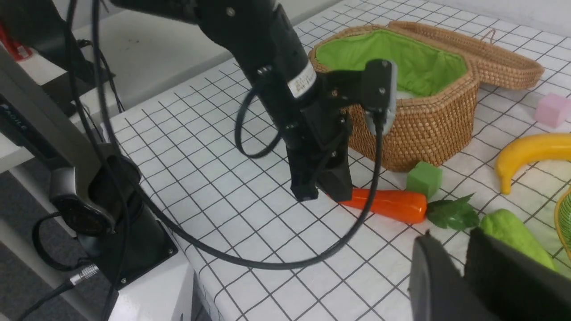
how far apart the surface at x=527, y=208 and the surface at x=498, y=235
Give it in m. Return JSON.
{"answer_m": 0.10}
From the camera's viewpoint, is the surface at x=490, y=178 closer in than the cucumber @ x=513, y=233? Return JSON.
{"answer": false}
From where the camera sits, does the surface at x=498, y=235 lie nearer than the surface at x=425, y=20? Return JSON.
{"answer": true}
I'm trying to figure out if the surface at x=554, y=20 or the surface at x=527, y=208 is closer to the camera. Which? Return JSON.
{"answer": "surface at x=527, y=208"}
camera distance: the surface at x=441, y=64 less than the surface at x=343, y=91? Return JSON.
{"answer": false}
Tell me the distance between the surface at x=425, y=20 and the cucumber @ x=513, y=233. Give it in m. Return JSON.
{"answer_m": 0.67}
